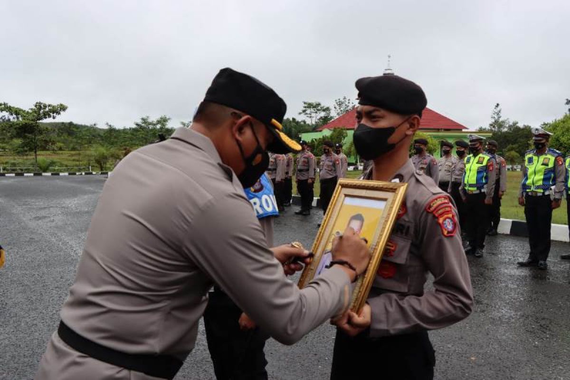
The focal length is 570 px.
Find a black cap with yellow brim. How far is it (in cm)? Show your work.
Pixel: (253, 103)
Edges: (217, 73), (299, 146)
Size in pixels = √((299 − 217)² + (146 − 73)²) = 110 px
Physical size ≈ 33.4 cm
Depth = focal length × physical size / size in pixels = 570 × 33.4 / 110 = 173.1 cm
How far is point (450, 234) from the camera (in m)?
1.768
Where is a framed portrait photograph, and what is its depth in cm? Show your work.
Pixel: (364, 221)
Edges: (301, 288), (380, 181)
Size in pixels = √((380 − 301)² + (288 − 181)²) = 133 px
Physical size ≈ 42.4 cm
Depth = focal length × physical size / size in pixels = 570 × 42.4 / 133 = 181.7 cm
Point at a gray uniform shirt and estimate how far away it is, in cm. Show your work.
Pixel: (183, 256)
Edges: (88, 233), (347, 297)
Size in pixels = √((347 − 88)² + (297 − 233)²) = 267 px
Physical size ≈ 72.3 cm
Depth = focal length × physical size / size in pixels = 570 × 72.3 / 267 = 154.3 cm
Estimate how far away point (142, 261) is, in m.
1.537
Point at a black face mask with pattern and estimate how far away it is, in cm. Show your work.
Pixel: (253, 163)
Edges: (249, 187), (252, 124)
Size in pixels = √((252 − 249)² + (187 − 124)²) = 63 px
Physical size ≈ 20.3 cm
Depth = focal length × physical size / size in pixels = 570 × 20.3 / 63 = 183.7 cm
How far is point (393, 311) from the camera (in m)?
1.799
